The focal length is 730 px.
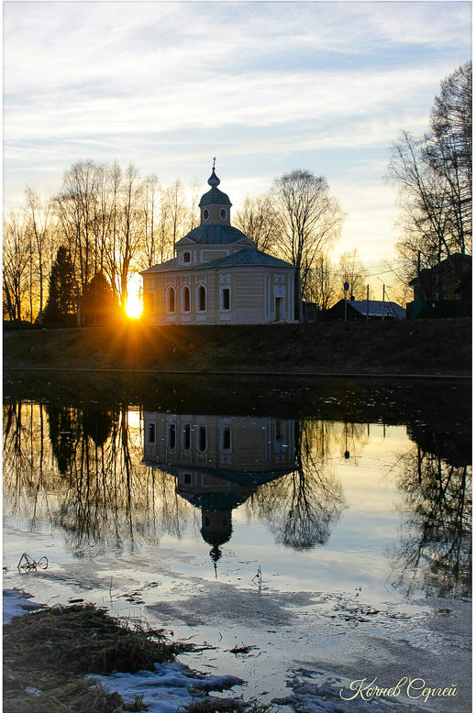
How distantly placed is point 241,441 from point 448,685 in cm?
1175

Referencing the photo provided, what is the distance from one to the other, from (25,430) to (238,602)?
1371 cm

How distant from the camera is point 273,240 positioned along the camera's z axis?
6532cm

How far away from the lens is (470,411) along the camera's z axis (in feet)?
69.9

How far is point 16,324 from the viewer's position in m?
63.6

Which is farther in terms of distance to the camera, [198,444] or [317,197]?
[317,197]

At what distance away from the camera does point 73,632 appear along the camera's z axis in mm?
5938

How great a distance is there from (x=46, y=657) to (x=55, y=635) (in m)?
0.36

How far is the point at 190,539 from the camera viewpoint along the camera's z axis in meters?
9.15

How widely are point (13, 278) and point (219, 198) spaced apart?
2387 centimetres

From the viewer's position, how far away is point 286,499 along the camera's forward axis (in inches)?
436

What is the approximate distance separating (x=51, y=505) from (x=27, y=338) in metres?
49.3

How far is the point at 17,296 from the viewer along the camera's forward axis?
68228 millimetres

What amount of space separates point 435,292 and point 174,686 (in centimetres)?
5626

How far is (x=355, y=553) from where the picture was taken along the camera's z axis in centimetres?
845

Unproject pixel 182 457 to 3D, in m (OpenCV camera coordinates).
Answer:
(-1.12, 2.06, 14.90)

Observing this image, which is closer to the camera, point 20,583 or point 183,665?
point 183,665

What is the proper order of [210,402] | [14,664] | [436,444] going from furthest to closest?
[210,402], [436,444], [14,664]

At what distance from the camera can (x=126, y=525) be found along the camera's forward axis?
9.72 m

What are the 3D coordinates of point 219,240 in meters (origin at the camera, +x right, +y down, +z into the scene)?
(-1.40, -8.83, 55.66)

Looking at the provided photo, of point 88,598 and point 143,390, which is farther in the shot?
point 143,390

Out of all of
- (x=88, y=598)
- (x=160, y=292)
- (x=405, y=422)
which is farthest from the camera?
(x=160, y=292)

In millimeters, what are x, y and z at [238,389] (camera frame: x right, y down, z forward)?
(39, 1429, 31218)
